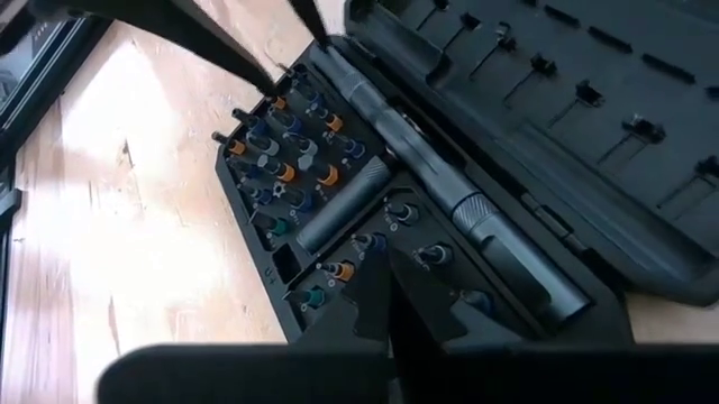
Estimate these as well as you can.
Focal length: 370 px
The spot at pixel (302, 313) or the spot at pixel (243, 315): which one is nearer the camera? The spot at pixel (302, 313)
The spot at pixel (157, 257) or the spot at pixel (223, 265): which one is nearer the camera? The spot at pixel (223, 265)
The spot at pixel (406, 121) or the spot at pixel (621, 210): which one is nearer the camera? The spot at pixel (621, 210)
